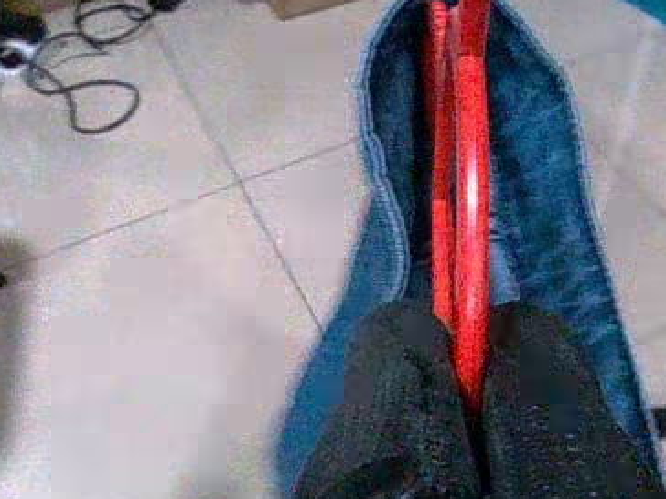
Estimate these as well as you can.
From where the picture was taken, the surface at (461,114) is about 8.4 cm away.
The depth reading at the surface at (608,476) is 6.0 cm.
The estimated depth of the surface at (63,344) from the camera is 104.8 cm.
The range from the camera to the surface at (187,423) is 94.5 cm.
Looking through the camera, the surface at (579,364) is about 7.4 cm away.
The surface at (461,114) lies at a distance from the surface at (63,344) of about 104.7 cm.
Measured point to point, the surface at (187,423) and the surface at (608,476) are 93.0 cm apart.
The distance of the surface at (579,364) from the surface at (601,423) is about 0.9 cm.
